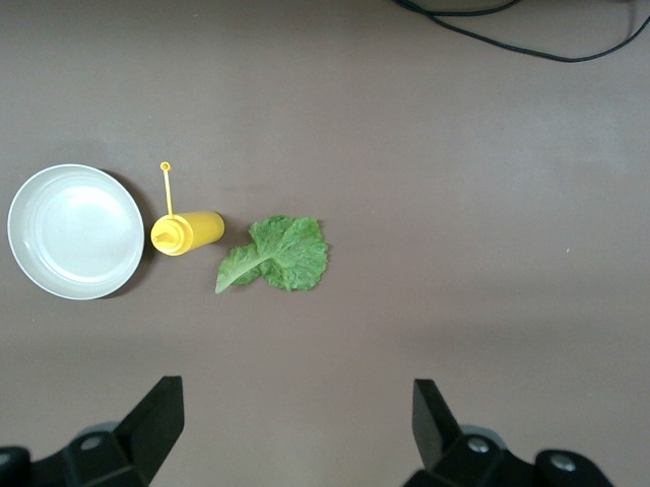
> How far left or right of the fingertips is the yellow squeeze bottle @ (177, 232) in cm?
Left 15.3 centimetres
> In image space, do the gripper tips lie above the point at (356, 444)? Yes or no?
Yes
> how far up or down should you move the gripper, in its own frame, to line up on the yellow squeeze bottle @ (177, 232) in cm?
Up 4.1 centimetres
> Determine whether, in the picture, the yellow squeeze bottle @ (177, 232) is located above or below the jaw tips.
Above
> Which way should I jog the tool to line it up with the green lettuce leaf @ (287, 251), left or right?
Left
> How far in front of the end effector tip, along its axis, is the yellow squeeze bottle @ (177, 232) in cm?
About 27.9 centimetres
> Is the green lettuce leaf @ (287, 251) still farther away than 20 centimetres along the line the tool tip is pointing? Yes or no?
Yes
